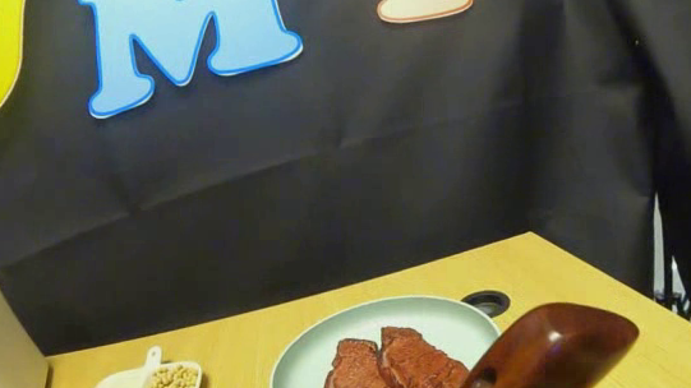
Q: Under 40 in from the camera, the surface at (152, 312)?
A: yes
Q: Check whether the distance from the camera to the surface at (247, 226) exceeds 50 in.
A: no
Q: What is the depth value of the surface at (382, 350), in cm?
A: around 32.1 cm
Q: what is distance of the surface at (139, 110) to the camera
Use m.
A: around 0.546 m
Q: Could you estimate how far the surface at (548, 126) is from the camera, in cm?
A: around 59.8 cm
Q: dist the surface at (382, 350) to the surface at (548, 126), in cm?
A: around 49.2 cm
